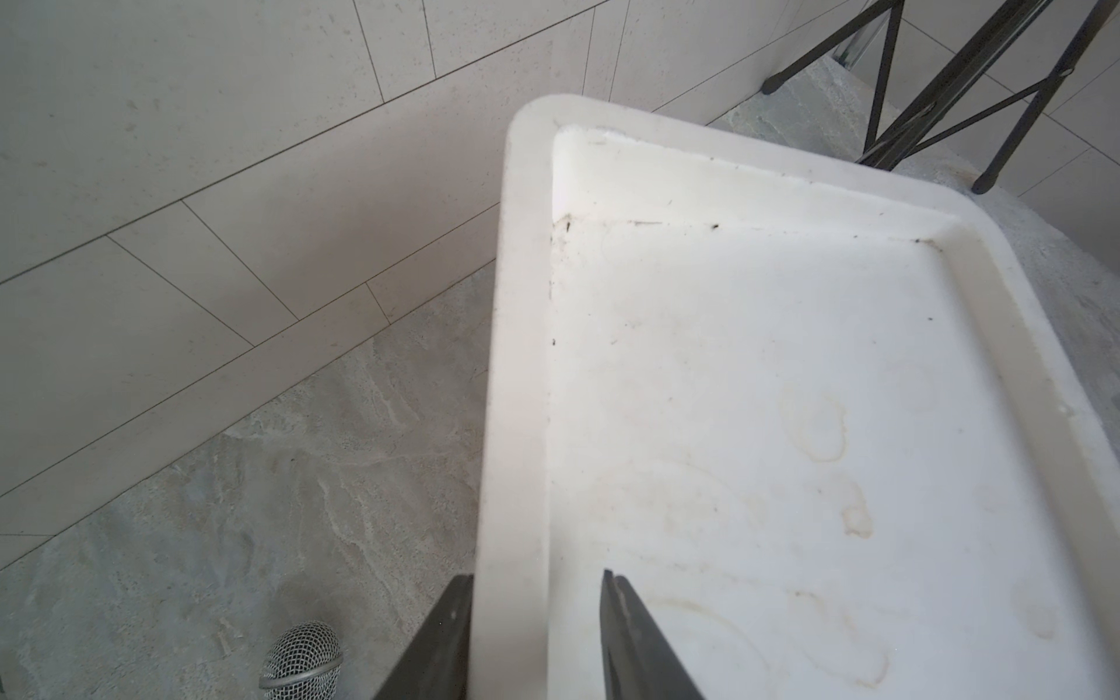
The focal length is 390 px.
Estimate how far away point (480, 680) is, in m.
0.07
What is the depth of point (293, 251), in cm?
27.4
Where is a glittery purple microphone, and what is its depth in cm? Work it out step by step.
Pixel: (303, 660)
Edges: (266, 660), (342, 660)
Size in pixels = 342 − 266 = 76 px
True size ≈ 4.8 cm
Distance = focal length × true size / size in pixels = 390 × 4.8 / 76 = 24.6 cm
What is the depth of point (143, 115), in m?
0.18
